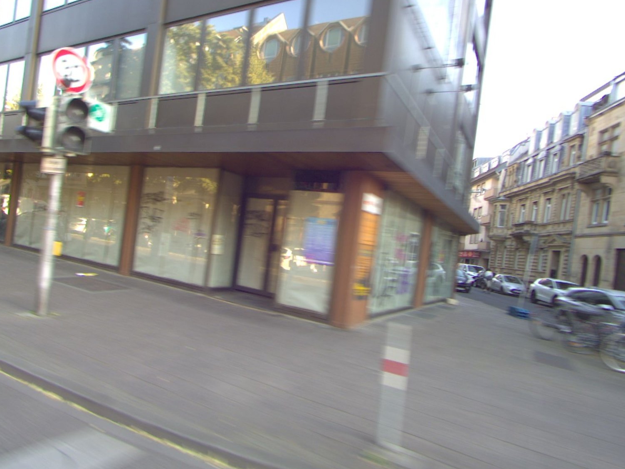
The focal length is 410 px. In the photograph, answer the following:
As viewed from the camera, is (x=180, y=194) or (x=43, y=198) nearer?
(x=180, y=194)

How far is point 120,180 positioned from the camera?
34.7 feet

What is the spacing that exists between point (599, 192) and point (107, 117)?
1276 inches

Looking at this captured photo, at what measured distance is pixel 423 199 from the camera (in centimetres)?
969

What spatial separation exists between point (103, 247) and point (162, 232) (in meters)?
2.29

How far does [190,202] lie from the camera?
9.37 m

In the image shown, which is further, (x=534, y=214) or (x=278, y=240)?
(x=534, y=214)

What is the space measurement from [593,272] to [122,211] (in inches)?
1178

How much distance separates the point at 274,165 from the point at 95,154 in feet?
14.8

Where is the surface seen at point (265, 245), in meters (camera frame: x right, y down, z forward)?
(-1.10, 0.25, 9.56)

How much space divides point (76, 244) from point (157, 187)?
140 inches

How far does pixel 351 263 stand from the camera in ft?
24.3

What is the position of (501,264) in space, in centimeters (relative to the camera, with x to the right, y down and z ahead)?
(1913, 292, 4324)

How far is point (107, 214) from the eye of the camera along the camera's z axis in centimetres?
1075

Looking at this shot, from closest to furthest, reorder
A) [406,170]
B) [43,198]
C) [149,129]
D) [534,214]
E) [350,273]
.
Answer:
[406,170] → [350,273] → [149,129] → [43,198] → [534,214]

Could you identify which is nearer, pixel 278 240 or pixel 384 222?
pixel 384 222

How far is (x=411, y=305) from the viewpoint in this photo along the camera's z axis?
37.7ft

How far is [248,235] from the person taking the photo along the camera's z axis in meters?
9.79

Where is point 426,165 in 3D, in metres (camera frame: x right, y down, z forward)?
(2.09, -1.21, 7.81)

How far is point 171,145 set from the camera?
7.86 meters

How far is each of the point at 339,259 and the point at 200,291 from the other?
3431 millimetres

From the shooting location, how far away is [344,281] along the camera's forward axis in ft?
24.4

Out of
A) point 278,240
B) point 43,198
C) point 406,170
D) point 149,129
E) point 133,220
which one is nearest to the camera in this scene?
point 406,170
